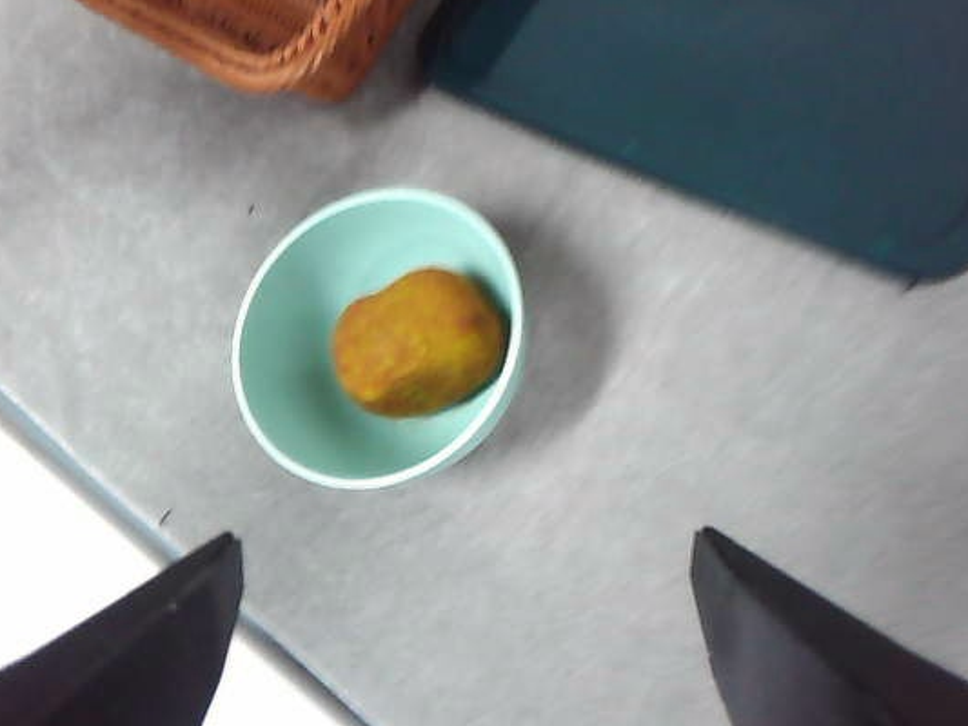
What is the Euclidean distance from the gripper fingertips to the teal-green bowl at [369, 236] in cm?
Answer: 23.6
